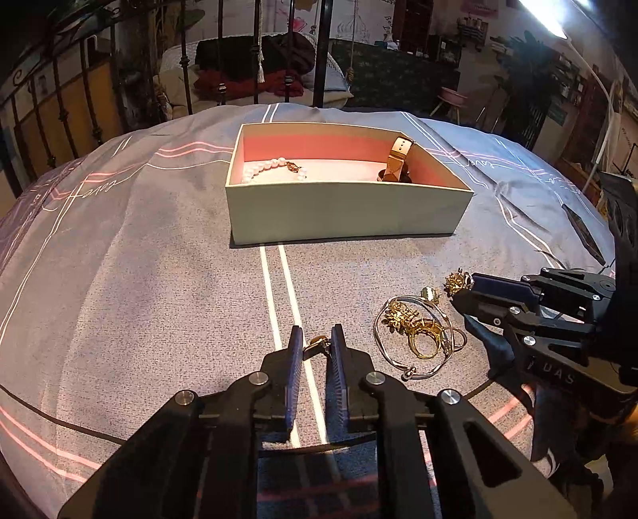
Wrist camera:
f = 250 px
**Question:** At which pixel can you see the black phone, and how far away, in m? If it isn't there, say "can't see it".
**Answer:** can't see it

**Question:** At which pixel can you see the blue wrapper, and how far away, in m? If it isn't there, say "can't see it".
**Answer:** can't see it

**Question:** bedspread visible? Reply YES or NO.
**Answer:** YES

